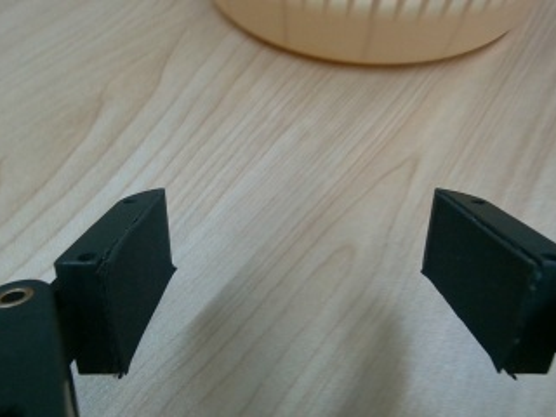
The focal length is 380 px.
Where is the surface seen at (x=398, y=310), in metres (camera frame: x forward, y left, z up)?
(0.113, -0.036, -0.030)

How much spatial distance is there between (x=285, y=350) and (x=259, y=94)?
10.7 cm

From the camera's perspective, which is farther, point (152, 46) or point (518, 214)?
point (152, 46)

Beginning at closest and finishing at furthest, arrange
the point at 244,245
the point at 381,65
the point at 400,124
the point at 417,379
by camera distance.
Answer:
the point at 417,379, the point at 244,245, the point at 400,124, the point at 381,65

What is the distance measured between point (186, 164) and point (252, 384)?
3.20 inches

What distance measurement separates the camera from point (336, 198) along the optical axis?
13.4cm

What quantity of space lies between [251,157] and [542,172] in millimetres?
109

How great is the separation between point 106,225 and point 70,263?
0.59 inches

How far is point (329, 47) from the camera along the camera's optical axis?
0.542 ft

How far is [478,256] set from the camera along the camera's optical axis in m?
0.078

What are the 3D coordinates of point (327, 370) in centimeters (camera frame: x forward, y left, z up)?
(10.4, -1.4, -4.5)

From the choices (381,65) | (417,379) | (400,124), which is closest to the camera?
(417,379)

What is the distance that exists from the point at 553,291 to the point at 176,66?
0.165 meters

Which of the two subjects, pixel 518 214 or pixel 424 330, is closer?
pixel 424 330

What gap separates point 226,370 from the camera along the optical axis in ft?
0.338

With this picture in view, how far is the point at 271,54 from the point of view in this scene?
7.04 inches

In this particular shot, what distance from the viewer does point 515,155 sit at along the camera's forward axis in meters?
0.146

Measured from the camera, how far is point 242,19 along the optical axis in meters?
0.178

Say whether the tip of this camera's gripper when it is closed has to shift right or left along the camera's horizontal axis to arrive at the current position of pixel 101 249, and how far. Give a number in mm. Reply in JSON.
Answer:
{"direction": "left", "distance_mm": 40}

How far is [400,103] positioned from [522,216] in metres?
0.065

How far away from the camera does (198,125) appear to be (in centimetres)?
15.3

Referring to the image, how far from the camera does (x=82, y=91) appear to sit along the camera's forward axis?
16.5cm

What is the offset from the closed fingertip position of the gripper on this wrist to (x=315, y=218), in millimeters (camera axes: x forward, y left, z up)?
(17, -5, 3)

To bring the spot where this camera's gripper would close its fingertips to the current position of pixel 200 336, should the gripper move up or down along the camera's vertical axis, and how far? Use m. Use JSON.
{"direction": "down", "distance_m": 0.030}

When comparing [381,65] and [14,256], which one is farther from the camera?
[381,65]

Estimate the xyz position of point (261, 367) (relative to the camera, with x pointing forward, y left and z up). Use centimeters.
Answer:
(10.4, 0.5, -4.4)

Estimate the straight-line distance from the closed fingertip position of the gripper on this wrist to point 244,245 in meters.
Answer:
0.023
